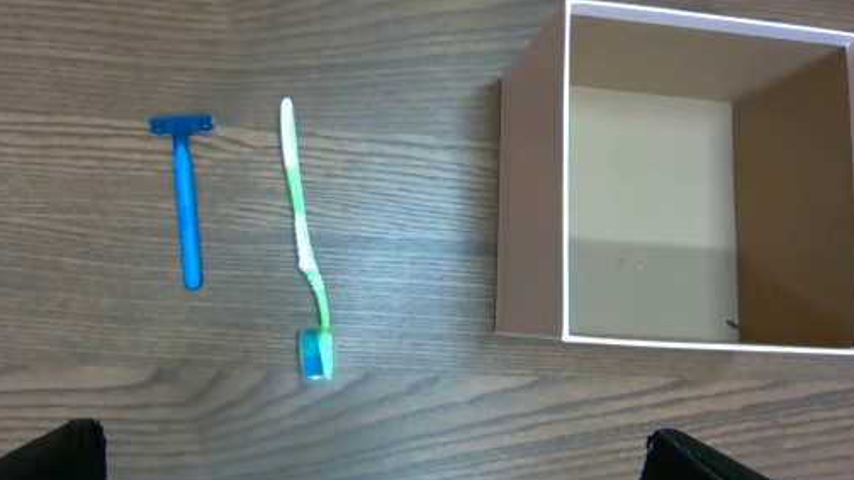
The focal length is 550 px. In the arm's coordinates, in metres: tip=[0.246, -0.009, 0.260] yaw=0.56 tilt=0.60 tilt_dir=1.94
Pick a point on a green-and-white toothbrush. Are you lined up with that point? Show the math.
Green-and-white toothbrush: pixel (316, 336)
Going straight down, the gripper lands at: (321, 357)
Offset right in the image ≈ -0.003 m
Offset up in the image ≈ 0.012 m
Image right, in the arm's axes = (cos(yaw), sin(yaw)) = (cos(0.56), sin(0.56)) = (0.847, 0.531)
Image up, in the arm's axes = (-sin(yaw), cos(yaw)) = (-0.531, 0.847)
Move = offset right × image right + offset up × image up = -0.003 × (0.847, 0.531) + 0.012 × (-0.531, 0.847) = (-0.009, 0.009) m
New position = tip + move = (0.246, -0.009) + (-0.009, 0.009) = (0.237, 0.000) m
Distance to move = √((-0.009)² + 0.009²) = 0.013 m
Lined up (within 0.02 m)? 0.013 < 0.02, so yes
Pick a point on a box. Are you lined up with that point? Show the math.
Box: pixel (690, 241)
Going straight down, the gripper lands at: (321, 357)
Offset right in the image ≈ 0.269 m
Offset up in the image ≈ 0.084 m
Image right, in the arm's axes = (cos(yaw), sin(yaw)) = (cos(0.56), sin(0.56)) = (0.847, 0.531)
Image up, in the arm's axes = (-sin(yaw), cos(yaw)) = (-0.531, 0.847)
Move = offset right × image right + offset up × image up = 0.269 × (0.847, 0.531) + 0.084 × (-0.531, 0.847) = (0.183, 0.214) m
New position = tip + move = (0.246, -0.009) + (0.183, 0.214) = (0.429, 0.205) m
Distance to move = √(0.183² + 0.214²) = 0.282 m
Lined up (within 0.02 m)? 0.282 ≥ 0.02, so no
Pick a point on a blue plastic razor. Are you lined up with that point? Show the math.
Blue plastic razor: pixel (180, 126)
Going straight down, the gripper lands at: (321, 357)
Offset right in the image ≈ -0.095 m
Offset up in the image ≈ 0.148 m
Image right, in the arm's axes = (cos(yaw), sin(yaw)) = (cos(0.56), sin(0.56)) = (0.847, 0.531)
Image up, in the arm's axes = (-sin(yaw), cos(yaw)) = (-0.531, 0.847)
Move = offset right × image right + offset up × image up = -0.095 × (0.847, 0.531) + 0.148 × (-0.531, 0.847) = (-0.159, 0.075) m
New position = tip + move = (0.246, -0.009) + (-0.159, 0.075) = (0.087, 0.066) m
Distance to move = √((-0.159)² + 0.075²) = 0.176 m
Lined up (within 0.02 m)? 0.176 ≥ 0.02, so no
